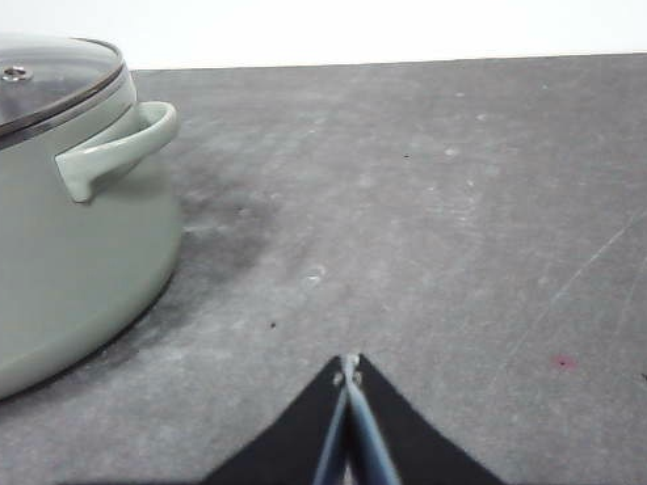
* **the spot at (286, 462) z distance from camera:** 8.3 cm
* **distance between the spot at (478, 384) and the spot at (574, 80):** 45.5 cm
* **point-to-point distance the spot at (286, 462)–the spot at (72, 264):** 24.3 cm
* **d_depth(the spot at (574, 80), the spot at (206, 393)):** 31.6 cm
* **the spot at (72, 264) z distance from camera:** 29.5 cm
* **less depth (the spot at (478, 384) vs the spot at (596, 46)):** the spot at (478, 384)
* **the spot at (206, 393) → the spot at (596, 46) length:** 61.5 cm
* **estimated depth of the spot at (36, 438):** 29.4 cm
